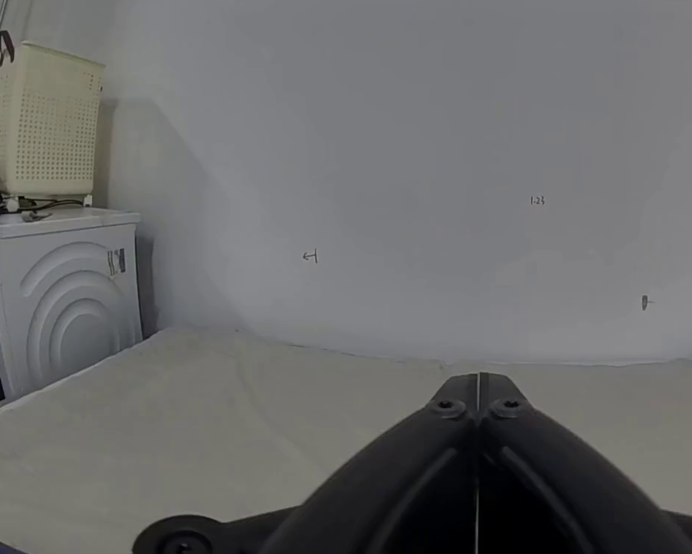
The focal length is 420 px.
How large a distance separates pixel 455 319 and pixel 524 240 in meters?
0.295

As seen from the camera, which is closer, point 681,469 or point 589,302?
point 681,469

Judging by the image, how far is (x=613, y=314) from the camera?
1.029 metres

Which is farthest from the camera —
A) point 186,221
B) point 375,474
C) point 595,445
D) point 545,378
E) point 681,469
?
point 186,221

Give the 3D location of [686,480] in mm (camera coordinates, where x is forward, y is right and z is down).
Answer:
(498, 516, 380)

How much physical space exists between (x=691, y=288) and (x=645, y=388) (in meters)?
0.375

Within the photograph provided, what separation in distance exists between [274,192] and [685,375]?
4.230 ft

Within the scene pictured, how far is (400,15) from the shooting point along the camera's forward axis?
1057mm

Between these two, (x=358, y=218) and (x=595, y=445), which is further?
(x=358, y=218)

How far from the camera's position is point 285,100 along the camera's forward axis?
121.5 cm

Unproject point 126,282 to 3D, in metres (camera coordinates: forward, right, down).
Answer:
(1.310, -0.725, 0.048)

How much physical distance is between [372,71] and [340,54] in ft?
0.386

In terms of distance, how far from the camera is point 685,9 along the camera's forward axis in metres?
0.769

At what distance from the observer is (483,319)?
3.753 feet

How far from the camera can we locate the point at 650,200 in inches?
36.85

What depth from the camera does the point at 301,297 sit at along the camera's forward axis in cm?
130.6

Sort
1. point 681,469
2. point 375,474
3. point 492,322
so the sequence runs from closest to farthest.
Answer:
point 375,474
point 681,469
point 492,322

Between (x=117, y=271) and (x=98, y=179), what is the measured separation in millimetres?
508

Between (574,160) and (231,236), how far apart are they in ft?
3.488

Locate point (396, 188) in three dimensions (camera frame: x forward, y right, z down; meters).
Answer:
(1.155, 0.137, -0.245)

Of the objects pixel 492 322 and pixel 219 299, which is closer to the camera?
pixel 492 322

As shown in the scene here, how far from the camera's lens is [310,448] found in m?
0.744

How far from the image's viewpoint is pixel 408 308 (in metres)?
1.205
